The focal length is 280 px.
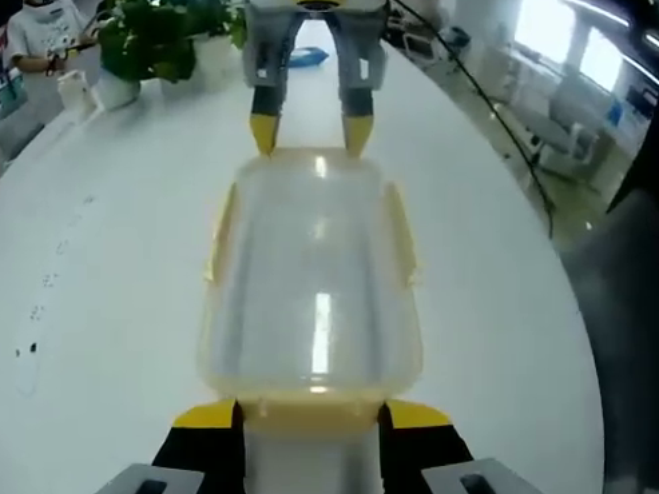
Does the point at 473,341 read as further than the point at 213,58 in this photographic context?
No

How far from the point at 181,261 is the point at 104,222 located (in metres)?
0.137

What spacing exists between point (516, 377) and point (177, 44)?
0.671 metres

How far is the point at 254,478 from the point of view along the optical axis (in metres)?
0.130

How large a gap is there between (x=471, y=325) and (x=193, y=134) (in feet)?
1.394

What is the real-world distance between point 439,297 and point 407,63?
0.754m

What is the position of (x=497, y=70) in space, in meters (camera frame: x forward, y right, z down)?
(2.370, 1.979, -2.081)

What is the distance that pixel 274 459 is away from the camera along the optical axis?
0.140m

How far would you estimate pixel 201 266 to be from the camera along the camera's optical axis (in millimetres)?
225

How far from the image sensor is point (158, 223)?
254mm

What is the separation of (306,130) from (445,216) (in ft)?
0.720

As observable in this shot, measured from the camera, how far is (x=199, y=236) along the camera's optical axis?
0.246 metres

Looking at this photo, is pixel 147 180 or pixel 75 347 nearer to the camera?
pixel 75 347

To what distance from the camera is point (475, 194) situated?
0.315 meters

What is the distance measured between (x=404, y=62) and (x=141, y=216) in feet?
2.632

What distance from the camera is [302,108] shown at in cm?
41.6

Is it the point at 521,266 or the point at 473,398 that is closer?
the point at 473,398

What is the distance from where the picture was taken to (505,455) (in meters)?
0.141

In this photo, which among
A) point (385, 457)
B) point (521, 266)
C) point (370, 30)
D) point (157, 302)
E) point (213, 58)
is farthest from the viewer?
point (213, 58)

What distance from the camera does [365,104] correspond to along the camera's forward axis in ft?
0.626

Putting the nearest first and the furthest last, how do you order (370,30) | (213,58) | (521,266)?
(370,30) → (521,266) → (213,58)

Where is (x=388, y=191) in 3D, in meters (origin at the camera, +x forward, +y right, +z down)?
(0.293, 0.063, -0.059)

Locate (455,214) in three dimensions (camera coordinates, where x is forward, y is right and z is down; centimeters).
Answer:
(28.8, 13.8, -3.7)
